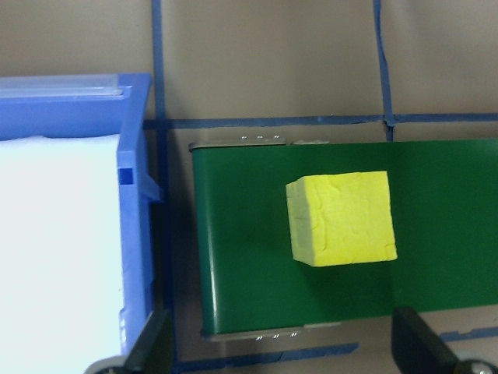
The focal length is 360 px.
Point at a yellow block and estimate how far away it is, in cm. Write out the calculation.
Position in the image: (339, 212)
Edges: (289, 223), (390, 214)
Size in the image = sqrt((390 - 289)^2 + (223 - 214)^2) = 101 px
Real size: about 7.6 cm
Depth = focal length * real size / size in the image = 360 * 7.6 / 101 = 27.1 cm
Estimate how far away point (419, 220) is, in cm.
30.9
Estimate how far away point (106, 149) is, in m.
0.321
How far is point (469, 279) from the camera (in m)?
0.307
